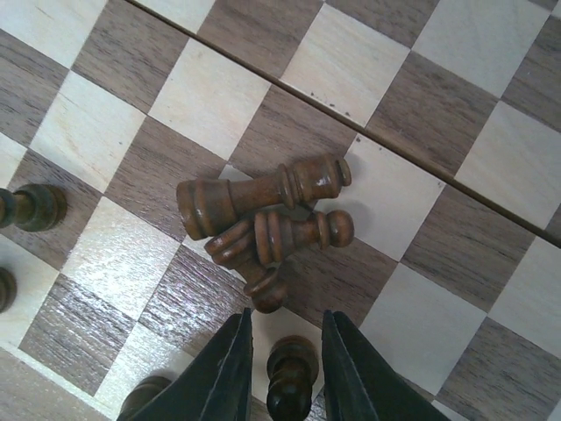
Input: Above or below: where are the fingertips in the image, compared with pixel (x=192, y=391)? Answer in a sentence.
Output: The fingertips appear above pixel (x=192, y=391) in the image.
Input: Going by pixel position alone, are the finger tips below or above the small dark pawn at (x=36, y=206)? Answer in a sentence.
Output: In the photo, the finger tips are below the small dark pawn at (x=36, y=206).
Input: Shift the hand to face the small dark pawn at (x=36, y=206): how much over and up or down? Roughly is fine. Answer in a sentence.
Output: Pointing the fingers straight at the small dark pawn at (x=36, y=206) calls for a shift of 76 millimetres left and 28 millimetres up.
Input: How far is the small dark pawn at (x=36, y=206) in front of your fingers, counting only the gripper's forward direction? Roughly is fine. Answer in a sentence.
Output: Looking down the gripper's axis, the fingertips are behind the small dark pawn at (x=36, y=206) by 20 millimetres.
